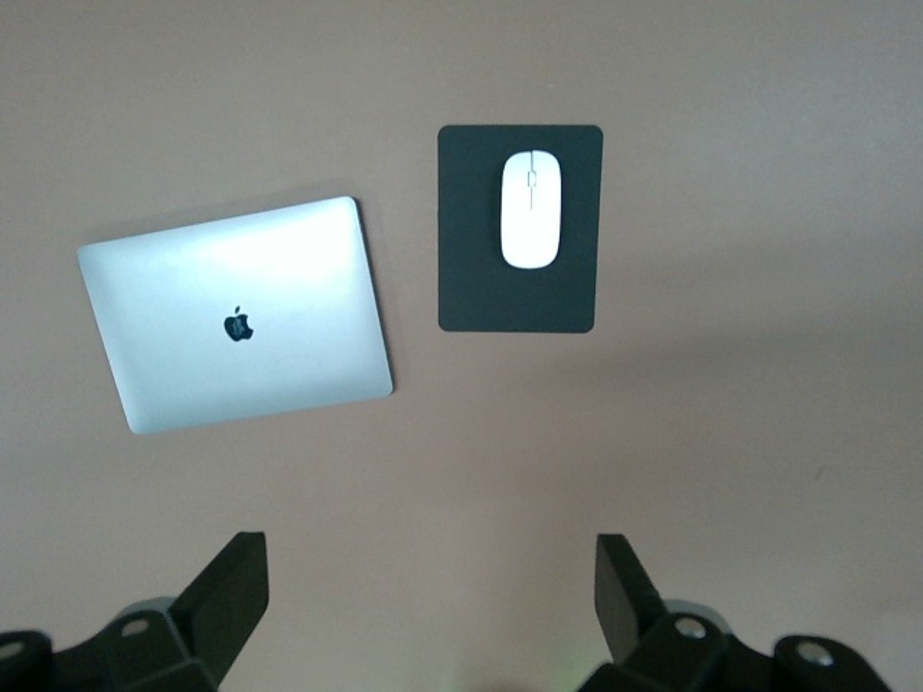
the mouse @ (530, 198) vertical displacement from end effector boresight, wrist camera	18 cm up
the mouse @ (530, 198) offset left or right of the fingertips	7 cm to the right
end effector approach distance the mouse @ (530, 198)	40 cm
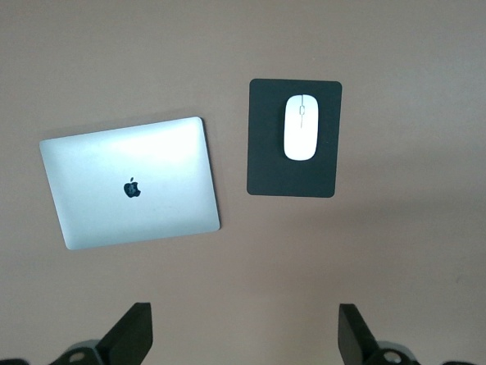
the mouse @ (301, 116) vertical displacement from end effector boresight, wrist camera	17 cm up
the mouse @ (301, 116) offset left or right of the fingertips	7 cm to the right
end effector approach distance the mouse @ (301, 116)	40 cm
